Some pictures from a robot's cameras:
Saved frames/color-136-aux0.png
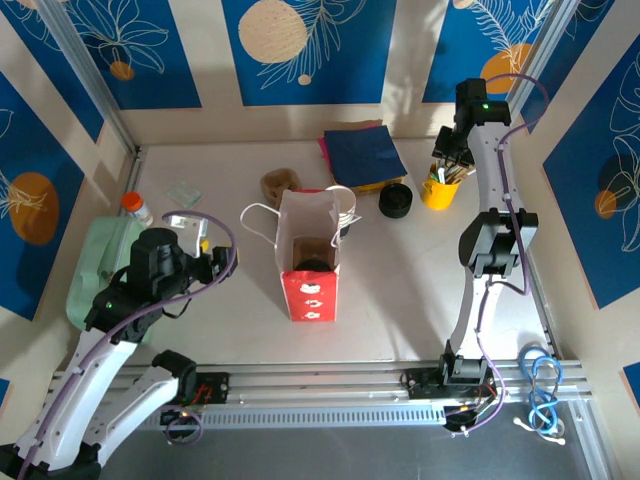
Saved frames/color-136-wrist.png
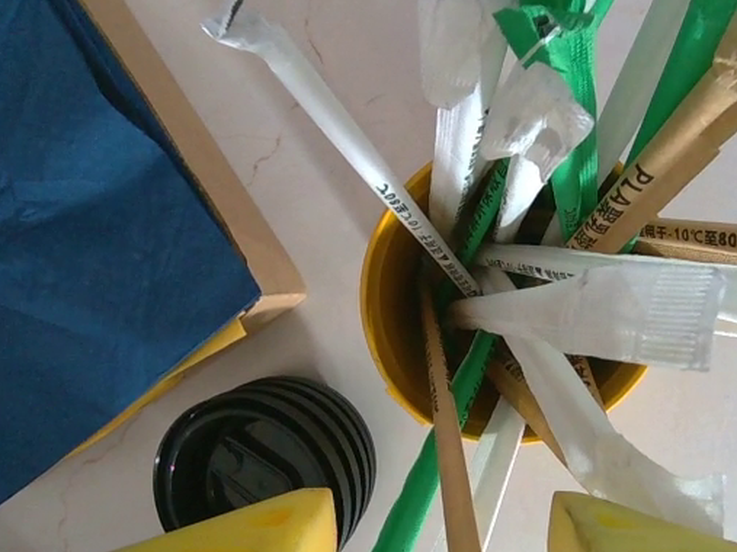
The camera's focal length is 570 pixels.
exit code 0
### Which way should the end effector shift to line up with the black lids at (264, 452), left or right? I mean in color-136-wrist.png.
left

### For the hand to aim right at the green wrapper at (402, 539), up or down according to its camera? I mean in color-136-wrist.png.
down

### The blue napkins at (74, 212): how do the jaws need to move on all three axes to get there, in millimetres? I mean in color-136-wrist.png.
left: 156 mm, up: 3 mm, forward: 163 mm

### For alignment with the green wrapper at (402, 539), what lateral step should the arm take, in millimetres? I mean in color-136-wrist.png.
left: 10 mm

